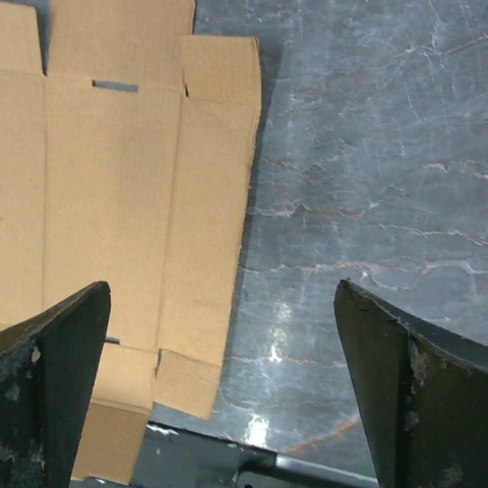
The side of the gripper that the cardboard located at (97, 168) is on is the left.
The forward offset of the cardboard located at (97, 168) from the gripper's fingertips along the tool axis is 12.5 centimetres.
